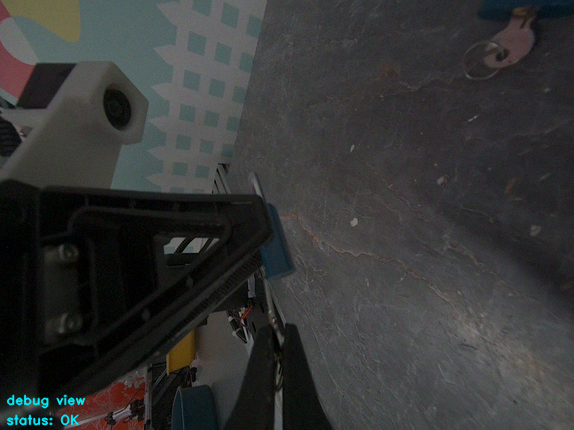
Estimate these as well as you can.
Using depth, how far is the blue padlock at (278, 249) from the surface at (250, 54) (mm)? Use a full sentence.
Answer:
The blue padlock at (278, 249) and the surface at (250, 54) are 502 mm apart.
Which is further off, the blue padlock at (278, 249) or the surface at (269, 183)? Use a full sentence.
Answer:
Looking at the blue padlock at (278, 249) and the surface at (269, 183), the one further back is the surface at (269, 183).
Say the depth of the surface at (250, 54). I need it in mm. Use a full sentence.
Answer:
In this image, the depth of the surface at (250, 54) is roughly 478 mm.
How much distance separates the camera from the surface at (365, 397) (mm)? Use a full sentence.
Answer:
The distance between the lens and the surface at (365, 397) is 191 mm.
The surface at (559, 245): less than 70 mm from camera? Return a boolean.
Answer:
False
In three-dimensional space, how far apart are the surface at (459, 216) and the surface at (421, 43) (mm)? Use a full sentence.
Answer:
Measured in 3D, the distance from the surface at (459, 216) to the surface at (421, 43) is 110 mm.
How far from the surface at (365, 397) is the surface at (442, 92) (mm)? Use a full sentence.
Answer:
The distance of the surface at (442, 92) from the surface at (365, 397) is about 209 mm.
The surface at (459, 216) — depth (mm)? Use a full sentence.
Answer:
Seen from the camera, the surface at (459, 216) lies at a depth of 140 mm.
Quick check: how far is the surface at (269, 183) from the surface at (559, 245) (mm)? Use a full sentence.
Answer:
The actual distance between the surface at (269, 183) and the surface at (559, 245) is close to 277 mm.
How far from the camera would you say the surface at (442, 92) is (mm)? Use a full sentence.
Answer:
Measured from the camera, the surface at (442, 92) is 148 mm away.
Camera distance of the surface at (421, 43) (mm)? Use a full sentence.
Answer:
The distance between the lens and the surface at (421, 43) is 159 mm.
